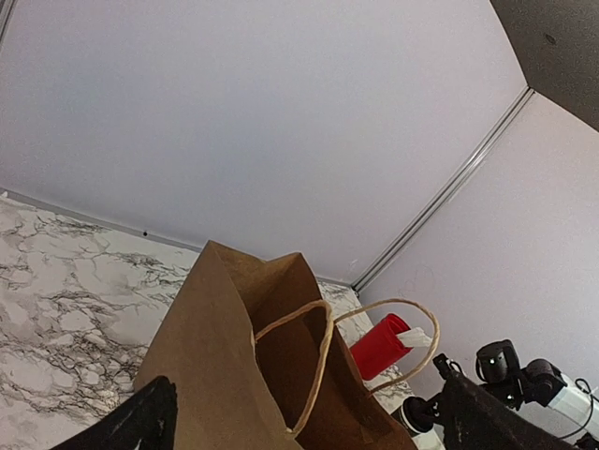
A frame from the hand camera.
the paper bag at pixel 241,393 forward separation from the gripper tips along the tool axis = 85 mm
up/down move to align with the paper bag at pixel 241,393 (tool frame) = down: 118 mm
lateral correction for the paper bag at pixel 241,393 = left
